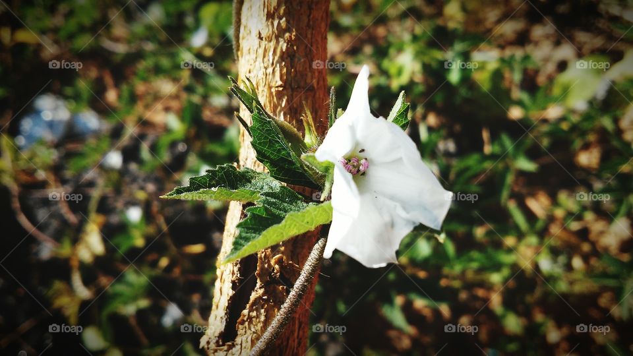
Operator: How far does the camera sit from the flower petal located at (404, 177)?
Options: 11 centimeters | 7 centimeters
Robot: 11 centimeters
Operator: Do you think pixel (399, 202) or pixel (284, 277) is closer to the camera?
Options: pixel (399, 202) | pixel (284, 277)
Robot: pixel (399, 202)
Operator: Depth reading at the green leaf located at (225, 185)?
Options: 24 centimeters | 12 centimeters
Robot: 12 centimeters
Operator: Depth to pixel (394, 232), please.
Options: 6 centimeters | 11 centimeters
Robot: 11 centimeters
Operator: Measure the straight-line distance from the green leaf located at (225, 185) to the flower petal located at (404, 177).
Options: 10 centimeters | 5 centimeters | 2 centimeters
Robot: 5 centimeters
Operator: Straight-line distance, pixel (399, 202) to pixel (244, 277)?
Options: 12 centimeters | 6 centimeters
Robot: 6 centimeters
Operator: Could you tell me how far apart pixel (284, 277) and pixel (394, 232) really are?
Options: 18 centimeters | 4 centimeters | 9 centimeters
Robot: 4 centimeters
